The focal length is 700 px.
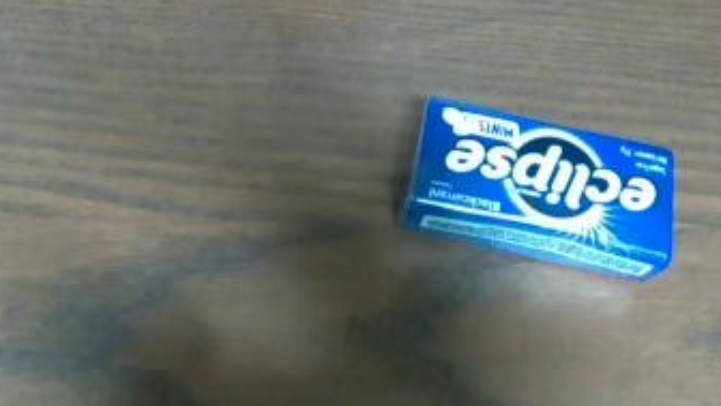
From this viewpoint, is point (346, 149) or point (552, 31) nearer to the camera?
point (346, 149)

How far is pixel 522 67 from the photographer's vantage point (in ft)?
0.799

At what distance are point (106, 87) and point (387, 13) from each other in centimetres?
9.9

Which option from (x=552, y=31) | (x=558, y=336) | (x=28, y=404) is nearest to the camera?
(x=28, y=404)

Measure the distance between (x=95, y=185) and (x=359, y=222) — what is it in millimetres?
81

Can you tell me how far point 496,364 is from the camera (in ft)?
0.658

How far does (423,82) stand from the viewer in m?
0.237

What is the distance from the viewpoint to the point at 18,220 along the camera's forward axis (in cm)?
20.4

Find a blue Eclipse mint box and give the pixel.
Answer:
[539, 190]

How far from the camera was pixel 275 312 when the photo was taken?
7.90 inches

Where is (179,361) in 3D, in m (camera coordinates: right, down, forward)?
(-0.050, 0.044, 0.193)

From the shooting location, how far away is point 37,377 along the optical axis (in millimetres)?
187

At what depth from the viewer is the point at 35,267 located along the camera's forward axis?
7.84 inches

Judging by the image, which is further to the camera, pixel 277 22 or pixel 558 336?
pixel 277 22

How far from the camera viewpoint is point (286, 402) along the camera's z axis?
0.626ft

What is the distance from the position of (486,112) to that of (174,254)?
0.332 feet

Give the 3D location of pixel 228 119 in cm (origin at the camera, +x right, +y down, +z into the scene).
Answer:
(-4.3, -2.7, 22.4)

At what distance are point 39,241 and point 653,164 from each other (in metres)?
0.182
